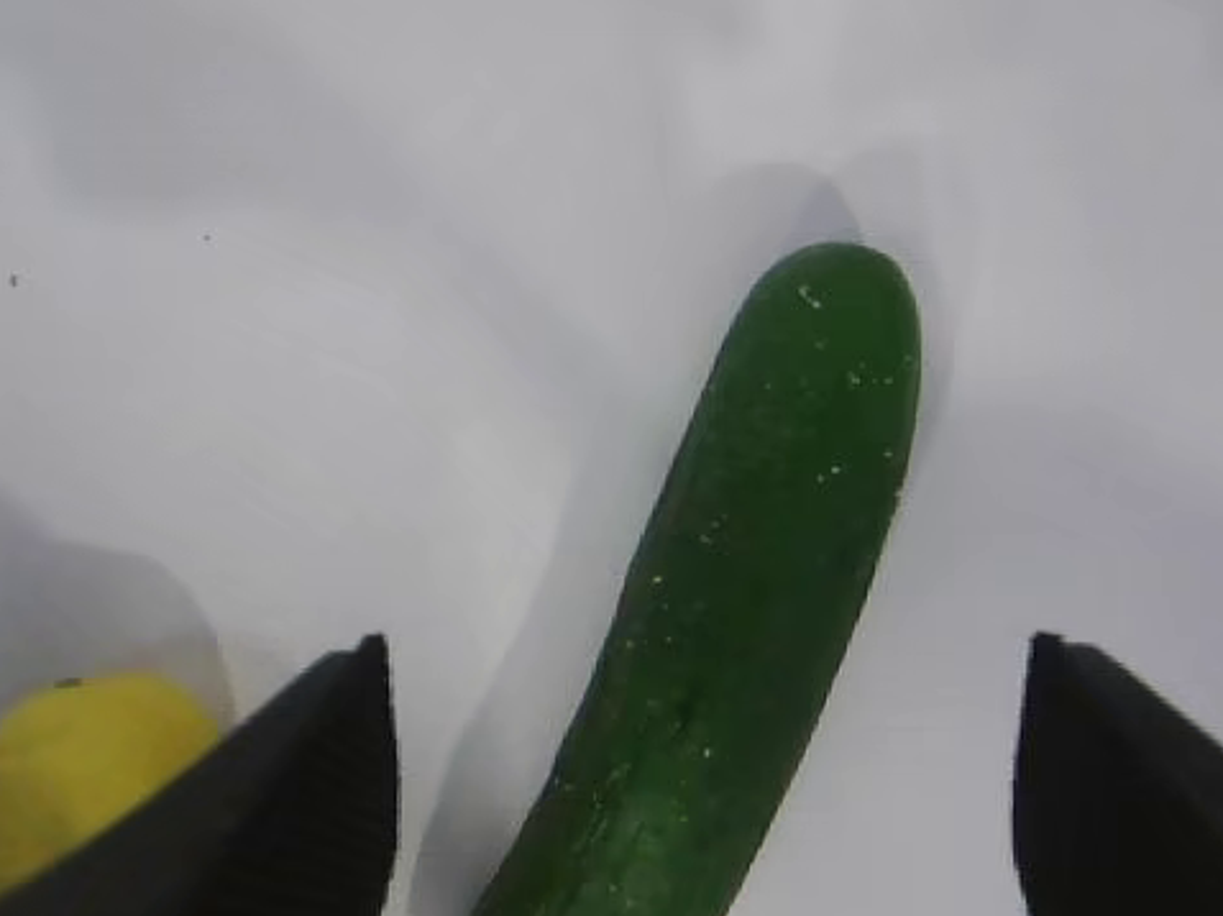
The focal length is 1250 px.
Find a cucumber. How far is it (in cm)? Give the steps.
Position in the image: (615, 886)
Edges: (597, 665), (802, 756)
Apparent span = sqrt((802 - 597)^2 + (756 - 665)^2) = 224 px
Real span ≈ 4.0 cm
Distance = focal length * real span / apparent span = 1250 * 4.0 / 224 = 22.3 cm
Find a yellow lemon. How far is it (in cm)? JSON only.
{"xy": [85, 750], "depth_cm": 21.5}
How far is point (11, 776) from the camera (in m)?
0.215
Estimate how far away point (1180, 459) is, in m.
0.259
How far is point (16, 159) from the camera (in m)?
0.255
